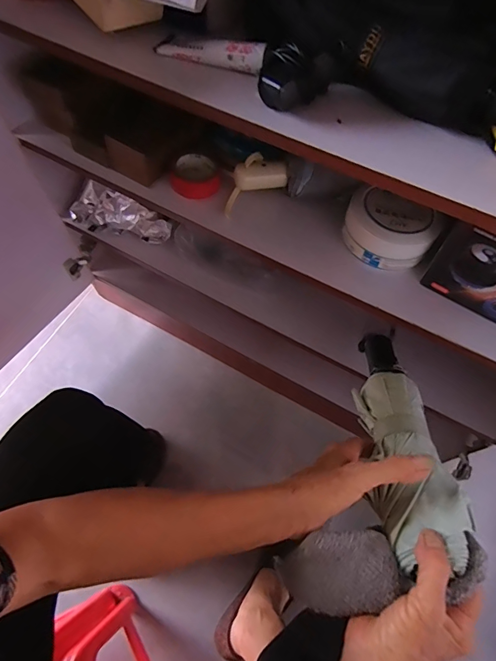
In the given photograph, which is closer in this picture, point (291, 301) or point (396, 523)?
point (396, 523)

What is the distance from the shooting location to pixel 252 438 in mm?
810

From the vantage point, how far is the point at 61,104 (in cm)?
49.9

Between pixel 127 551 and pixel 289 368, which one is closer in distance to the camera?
pixel 127 551

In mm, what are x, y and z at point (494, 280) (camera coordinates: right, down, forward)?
(246, -49, 405)

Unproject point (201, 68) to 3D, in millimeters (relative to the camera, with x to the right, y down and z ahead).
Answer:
(-42, -238, 368)

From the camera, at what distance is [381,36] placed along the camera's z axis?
1.036 ft

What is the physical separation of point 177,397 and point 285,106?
0.642m

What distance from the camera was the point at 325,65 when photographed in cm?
31.9

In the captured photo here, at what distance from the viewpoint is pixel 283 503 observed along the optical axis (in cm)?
31.4

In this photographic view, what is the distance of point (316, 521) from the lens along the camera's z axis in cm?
31.9

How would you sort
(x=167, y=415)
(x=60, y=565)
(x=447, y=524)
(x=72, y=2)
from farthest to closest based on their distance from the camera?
1. (x=167, y=415)
2. (x=72, y=2)
3. (x=447, y=524)
4. (x=60, y=565)

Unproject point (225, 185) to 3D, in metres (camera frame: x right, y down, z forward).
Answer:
(-0.029, -0.184, 0.515)

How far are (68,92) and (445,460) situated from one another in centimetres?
75.7

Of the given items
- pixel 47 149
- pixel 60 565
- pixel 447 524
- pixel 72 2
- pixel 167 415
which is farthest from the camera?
pixel 167 415

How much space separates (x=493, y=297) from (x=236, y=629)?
0.577m

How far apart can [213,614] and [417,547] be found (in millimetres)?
502

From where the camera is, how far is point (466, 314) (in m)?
0.442

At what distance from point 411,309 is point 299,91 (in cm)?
24.8

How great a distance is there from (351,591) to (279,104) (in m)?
0.388

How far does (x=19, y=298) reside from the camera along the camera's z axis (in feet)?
2.415

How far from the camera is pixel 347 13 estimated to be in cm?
32.6
